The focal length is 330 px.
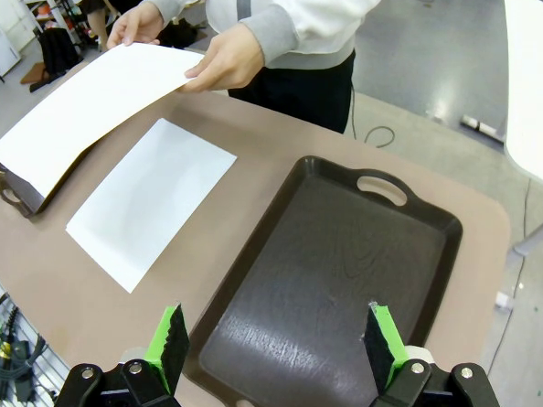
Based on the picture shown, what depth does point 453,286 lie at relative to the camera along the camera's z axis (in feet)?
1.435

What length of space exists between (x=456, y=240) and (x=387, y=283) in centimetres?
12.8

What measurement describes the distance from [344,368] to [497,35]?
10.258 ft

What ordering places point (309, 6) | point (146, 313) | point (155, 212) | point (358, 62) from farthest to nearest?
point (358, 62) → point (155, 212) → point (146, 313) → point (309, 6)

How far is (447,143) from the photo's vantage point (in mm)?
1674

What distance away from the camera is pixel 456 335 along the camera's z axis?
40.2 cm

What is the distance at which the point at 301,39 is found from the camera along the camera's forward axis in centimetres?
44.6

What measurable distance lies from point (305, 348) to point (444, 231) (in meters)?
0.278

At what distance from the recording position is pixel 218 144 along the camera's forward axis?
0.605 metres

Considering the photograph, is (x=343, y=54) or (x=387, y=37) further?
(x=387, y=37)

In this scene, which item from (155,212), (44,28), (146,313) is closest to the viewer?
(146,313)

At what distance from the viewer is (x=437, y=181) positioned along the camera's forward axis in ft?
1.717

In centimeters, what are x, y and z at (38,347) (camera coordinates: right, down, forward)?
(-120.6, 72.9, 128.6)

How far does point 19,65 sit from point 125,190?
3.554m

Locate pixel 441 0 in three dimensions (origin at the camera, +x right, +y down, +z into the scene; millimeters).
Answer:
(1637, -1990, 2481)

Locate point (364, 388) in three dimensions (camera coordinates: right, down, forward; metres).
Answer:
(0.124, 0.246, 0.381)

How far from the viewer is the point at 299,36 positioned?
0.438 m

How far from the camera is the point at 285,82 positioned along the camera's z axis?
71.3cm

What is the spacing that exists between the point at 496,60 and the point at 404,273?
253.4 centimetres

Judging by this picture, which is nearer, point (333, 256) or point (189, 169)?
point (333, 256)

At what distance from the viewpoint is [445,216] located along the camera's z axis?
0.463 meters

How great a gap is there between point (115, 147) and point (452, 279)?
67.4cm

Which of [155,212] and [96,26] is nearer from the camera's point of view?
[155,212]
